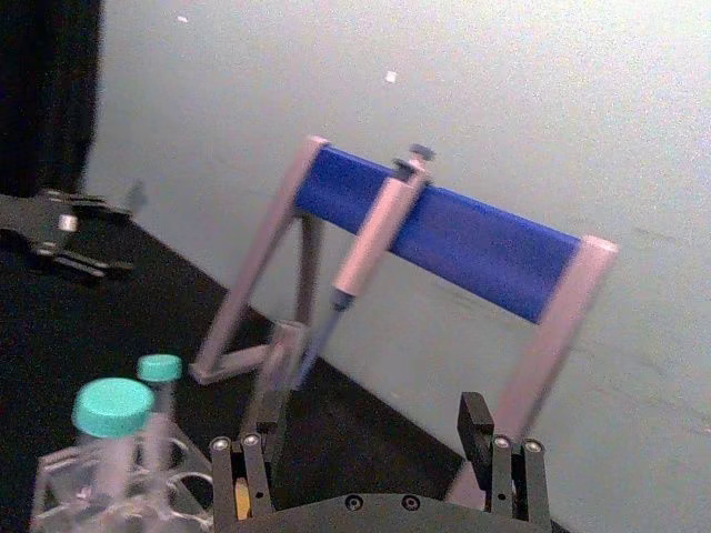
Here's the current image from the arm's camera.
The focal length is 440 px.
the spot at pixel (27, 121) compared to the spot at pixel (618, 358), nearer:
the spot at pixel (618, 358)
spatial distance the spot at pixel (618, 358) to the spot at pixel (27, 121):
104.5 centimeters
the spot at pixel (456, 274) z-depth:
34.6 centimeters
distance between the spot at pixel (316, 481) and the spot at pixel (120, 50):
85.7 centimeters
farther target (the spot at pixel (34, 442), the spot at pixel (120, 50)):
the spot at pixel (120, 50)
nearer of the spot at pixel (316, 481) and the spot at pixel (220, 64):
the spot at pixel (316, 481)
